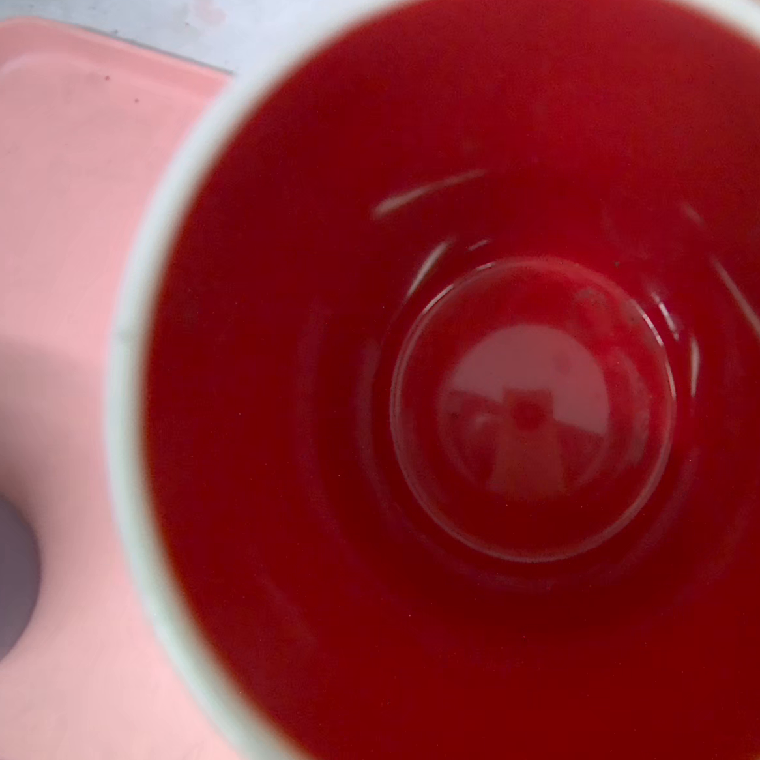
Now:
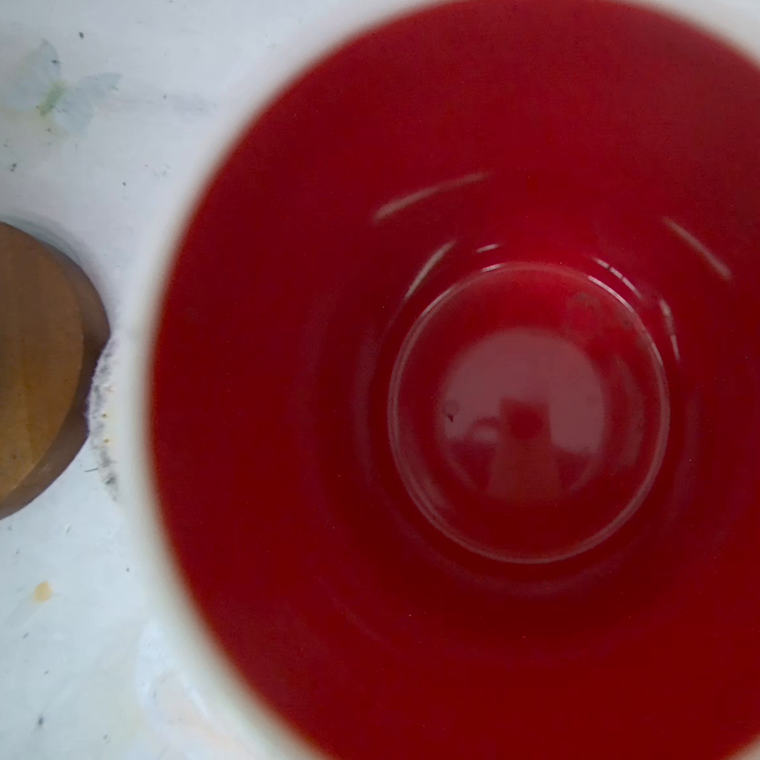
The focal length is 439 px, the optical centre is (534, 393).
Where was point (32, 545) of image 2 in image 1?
out of view
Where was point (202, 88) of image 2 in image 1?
out of view
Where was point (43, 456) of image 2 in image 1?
out of view
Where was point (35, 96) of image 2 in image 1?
out of view
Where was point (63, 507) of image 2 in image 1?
out of view
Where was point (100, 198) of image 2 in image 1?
out of view
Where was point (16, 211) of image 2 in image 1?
out of view
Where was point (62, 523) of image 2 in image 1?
out of view
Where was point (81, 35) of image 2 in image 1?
out of view
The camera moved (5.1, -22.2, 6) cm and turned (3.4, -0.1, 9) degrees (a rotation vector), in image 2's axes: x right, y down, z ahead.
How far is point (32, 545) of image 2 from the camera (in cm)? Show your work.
In image 1: out of view, so can't triangulate
Depth by eye: about 15.6 cm
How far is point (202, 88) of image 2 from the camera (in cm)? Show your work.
In image 1: out of view, so can't triangulate
Depth by eye: about 18.6 cm
